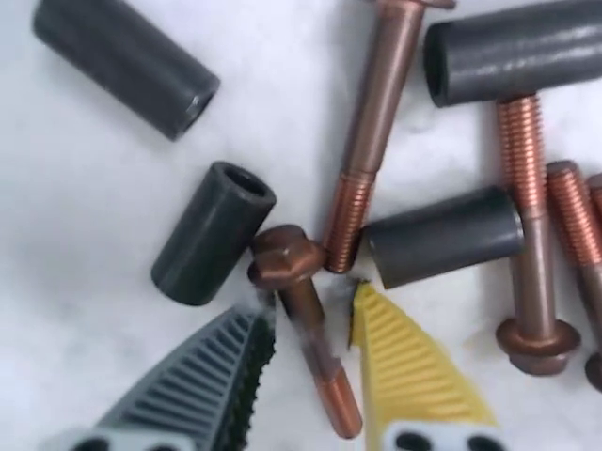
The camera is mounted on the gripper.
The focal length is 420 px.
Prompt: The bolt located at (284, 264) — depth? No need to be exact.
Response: 11 cm.

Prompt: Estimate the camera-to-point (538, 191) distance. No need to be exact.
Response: 10 cm.

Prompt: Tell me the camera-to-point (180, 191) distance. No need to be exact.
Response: 11 cm.

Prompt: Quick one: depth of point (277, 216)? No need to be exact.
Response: 11 cm.

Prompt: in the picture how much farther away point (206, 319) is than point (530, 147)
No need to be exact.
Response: 3 cm.

